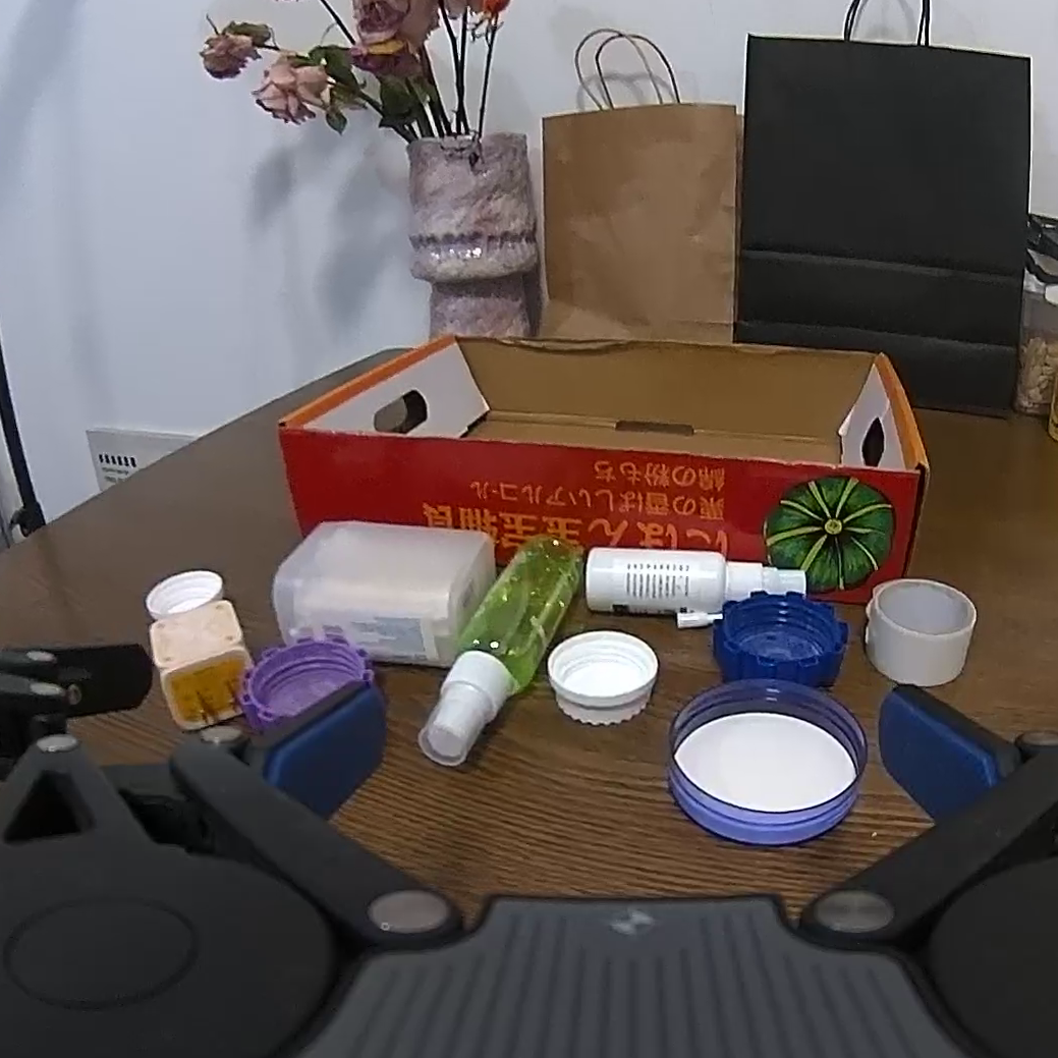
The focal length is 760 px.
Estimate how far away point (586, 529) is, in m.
0.360
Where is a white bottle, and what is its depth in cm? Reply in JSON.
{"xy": [669, 581], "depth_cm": 32.9}
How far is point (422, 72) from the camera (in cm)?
59.7
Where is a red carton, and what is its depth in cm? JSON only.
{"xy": [593, 495], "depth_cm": 35.0}
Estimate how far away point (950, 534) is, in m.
0.418
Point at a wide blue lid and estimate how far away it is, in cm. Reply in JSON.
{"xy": [768, 760], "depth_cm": 25.4}
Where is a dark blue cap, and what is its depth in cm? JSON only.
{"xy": [778, 643], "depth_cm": 30.5}
